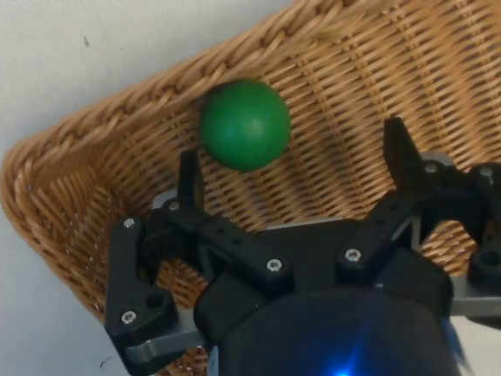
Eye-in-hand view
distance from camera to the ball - 24 centimetres
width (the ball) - 4 centimetres
